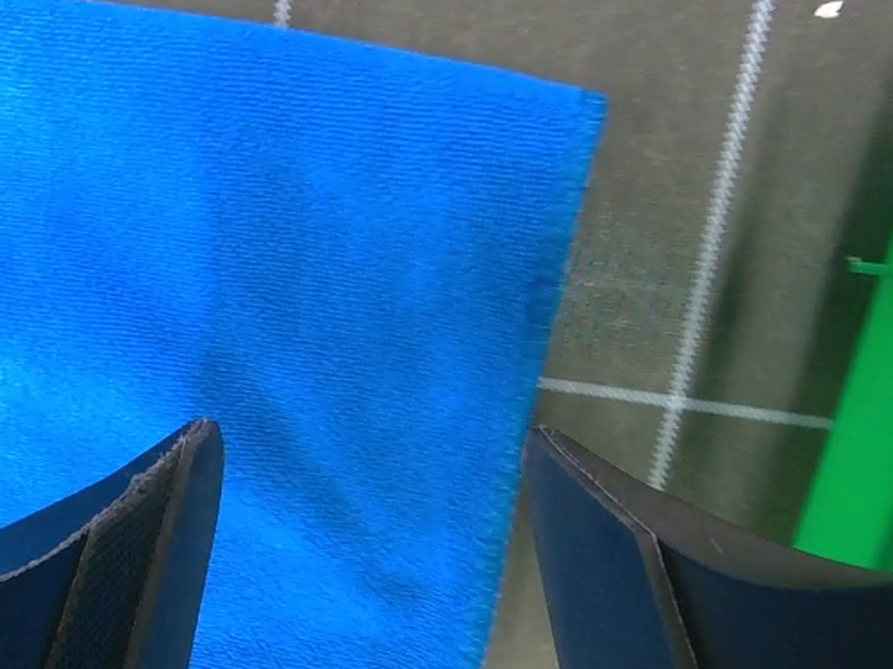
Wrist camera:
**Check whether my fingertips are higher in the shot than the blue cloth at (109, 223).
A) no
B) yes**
A

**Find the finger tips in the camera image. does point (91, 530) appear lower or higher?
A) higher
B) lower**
B

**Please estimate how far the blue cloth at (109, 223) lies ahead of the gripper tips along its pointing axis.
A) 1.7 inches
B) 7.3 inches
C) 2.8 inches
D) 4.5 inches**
A

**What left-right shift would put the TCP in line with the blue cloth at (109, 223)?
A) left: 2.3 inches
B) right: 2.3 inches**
A

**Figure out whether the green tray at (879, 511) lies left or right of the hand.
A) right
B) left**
A

